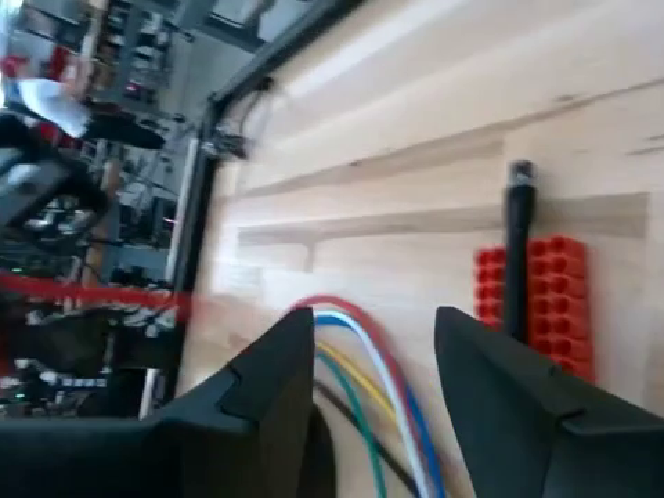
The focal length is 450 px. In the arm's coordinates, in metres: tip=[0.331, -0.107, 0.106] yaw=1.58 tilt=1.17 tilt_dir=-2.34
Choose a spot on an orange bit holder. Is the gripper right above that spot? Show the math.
Orange bit holder: pixel (559, 331)
Where the gripper would land: (623, 348)
Offset right in the picture ≈ -0.014 m
Offset up in the picture ≈ 0.007 m
Picture right, in the arm's axes = (cos(yaw), sin(yaw)) = (cos(1.58), sin(1.58)) = (-0.009, 1.000)
Picture up, in the arm's axes = (-sin(yaw), cos(yaw)) = (-1.000, -0.009)
Move = offset right × picture right + offset up × picture up = -0.014 × (-0.009, 1.000) + 0.007 × (-1.000, -0.009) = (-0.007, -0.014) m
New position = tip + move = (0.331, -0.107) + (-0.007, -0.014) = (0.324, -0.121) m
Length of the move = √((-0.007)² + (-0.014)²) = 0.016 m
Lined up (within 0.02 m)? 0.016 < 0.02, so yes
